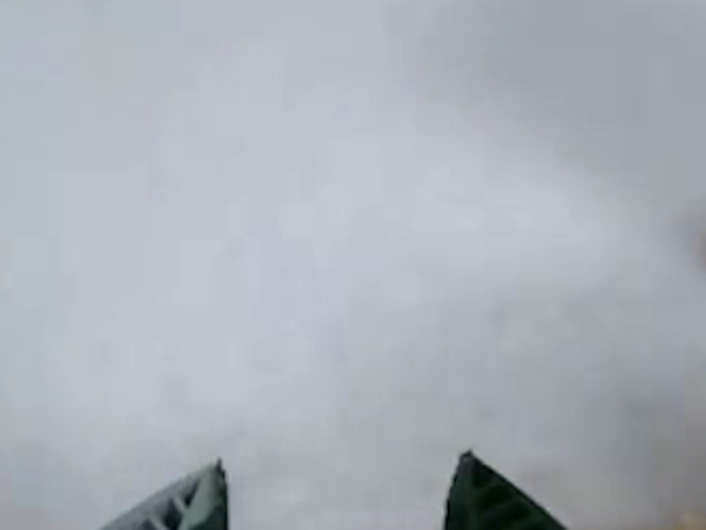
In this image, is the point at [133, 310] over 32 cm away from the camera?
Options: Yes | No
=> No
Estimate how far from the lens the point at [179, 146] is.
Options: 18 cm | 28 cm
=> 28 cm
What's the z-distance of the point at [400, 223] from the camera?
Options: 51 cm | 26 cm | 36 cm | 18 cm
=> 26 cm
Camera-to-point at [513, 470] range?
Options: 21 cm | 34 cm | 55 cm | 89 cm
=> 21 cm
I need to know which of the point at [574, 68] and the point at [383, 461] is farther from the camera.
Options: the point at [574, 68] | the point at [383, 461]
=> the point at [574, 68]
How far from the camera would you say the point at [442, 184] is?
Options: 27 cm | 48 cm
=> 27 cm
